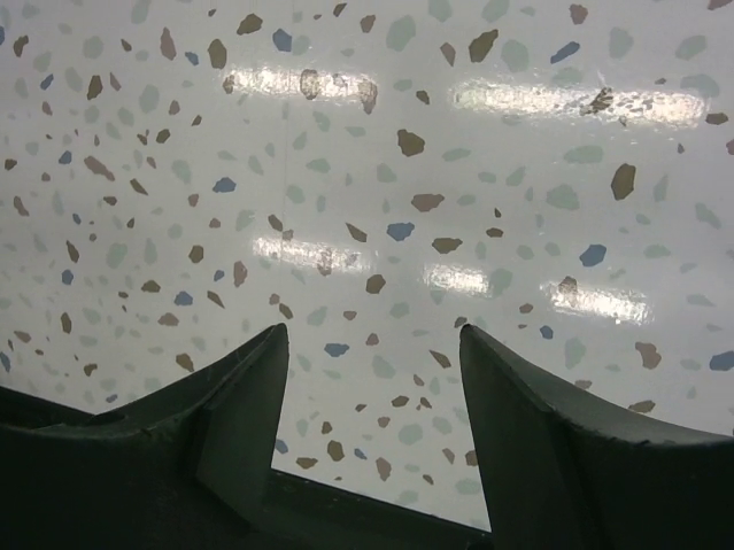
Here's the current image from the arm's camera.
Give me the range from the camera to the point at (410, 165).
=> Maybe 291 millimetres.
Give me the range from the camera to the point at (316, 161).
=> Maybe 309 millimetres.
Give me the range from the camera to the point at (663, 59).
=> Maybe 238 millimetres.
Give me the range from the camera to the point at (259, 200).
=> Maybe 329 millimetres.
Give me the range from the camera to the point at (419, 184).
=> Maybe 292 millimetres.
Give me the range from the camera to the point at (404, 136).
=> Maybe 288 millimetres.
